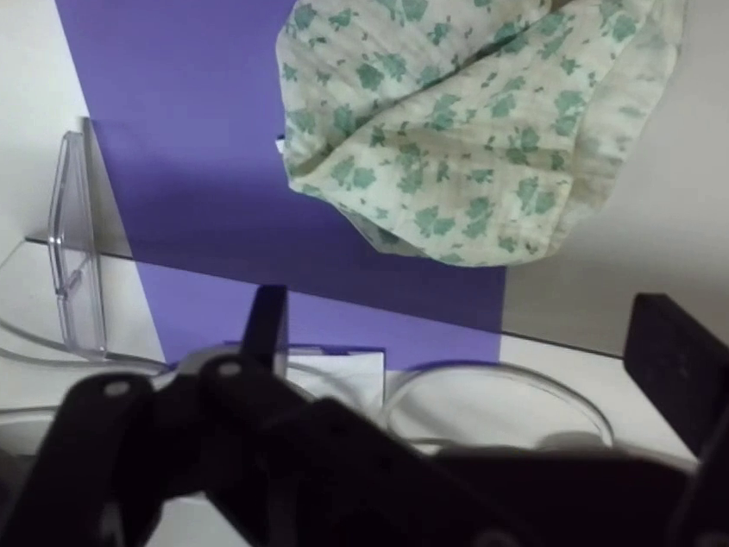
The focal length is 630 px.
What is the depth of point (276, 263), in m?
0.440
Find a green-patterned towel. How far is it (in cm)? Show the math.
Location: (471, 97)
Endpoints: (285, 121), (653, 107)
Size in the image = √((653 − 285)² + (121 − 107)²) = 368 px
Actual size ≈ 20.5 cm
Depth = focal length × actual size ÷ size in the image = 630 × 20.5 ÷ 368 = 35.1 cm
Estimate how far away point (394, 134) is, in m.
0.325
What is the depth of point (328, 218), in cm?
41.7
